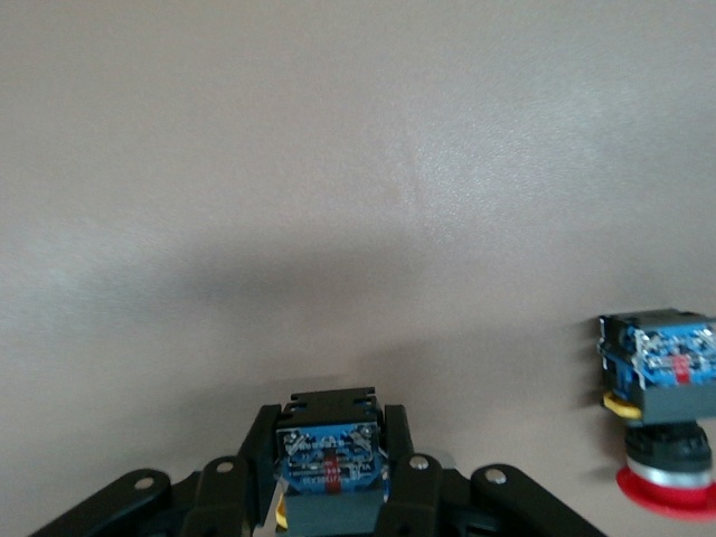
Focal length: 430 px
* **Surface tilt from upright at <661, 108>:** 90°
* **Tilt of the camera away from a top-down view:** 6°
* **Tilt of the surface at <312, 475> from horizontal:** 5°
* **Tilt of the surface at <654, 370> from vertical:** 86°
